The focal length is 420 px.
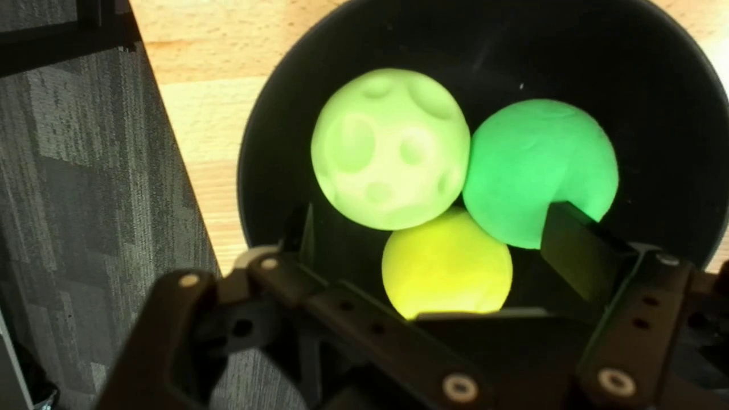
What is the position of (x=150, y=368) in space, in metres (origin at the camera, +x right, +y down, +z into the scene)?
(-0.040, 0.030, 0.077)

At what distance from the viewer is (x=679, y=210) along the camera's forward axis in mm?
147

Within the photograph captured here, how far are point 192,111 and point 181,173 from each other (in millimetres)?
1159

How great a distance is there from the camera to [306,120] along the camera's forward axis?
0.165m

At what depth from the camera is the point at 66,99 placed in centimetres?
119.0

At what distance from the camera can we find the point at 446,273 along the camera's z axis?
0.168 m

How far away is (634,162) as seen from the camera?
0.519 feet

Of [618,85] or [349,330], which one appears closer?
[349,330]

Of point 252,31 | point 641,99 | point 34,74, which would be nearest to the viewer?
point 641,99

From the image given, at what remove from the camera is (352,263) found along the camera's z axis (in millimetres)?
211

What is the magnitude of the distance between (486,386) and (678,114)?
0.118 m

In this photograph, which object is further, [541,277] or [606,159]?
[541,277]

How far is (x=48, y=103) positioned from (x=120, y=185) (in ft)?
0.962

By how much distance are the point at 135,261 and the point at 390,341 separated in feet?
5.396

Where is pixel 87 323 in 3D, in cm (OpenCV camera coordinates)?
(-114.1, 47.8, 171.3)

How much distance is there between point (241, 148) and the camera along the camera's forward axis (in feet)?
0.469

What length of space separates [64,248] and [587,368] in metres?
1.819

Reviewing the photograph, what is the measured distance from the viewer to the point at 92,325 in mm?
1713

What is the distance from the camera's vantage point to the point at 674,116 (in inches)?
5.28

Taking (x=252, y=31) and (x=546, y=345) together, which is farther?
(x=252, y=31)

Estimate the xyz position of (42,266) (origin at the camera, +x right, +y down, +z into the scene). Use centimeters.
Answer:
(-121.1, 22.3, 156.6)

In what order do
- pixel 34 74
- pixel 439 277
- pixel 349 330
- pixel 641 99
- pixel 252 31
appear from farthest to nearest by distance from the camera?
pixel 34 74 > pixel 252 31 > pixel 439 277 > pixel 641 99 > pixel 349 330

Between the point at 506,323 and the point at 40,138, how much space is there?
1576 mm
